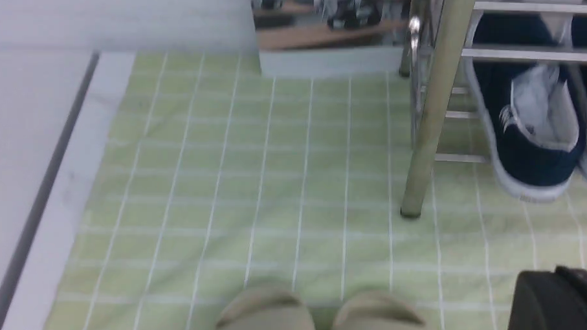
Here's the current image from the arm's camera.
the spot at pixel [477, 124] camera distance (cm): 67.8
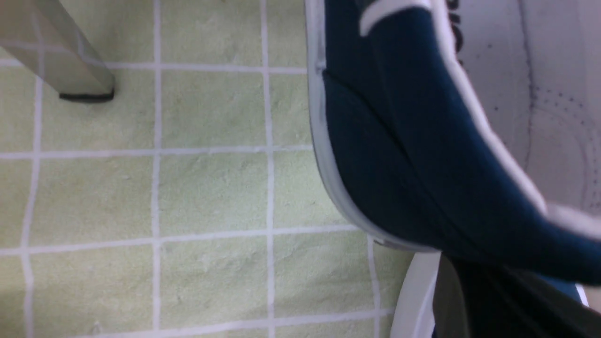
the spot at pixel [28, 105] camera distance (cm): 17.4
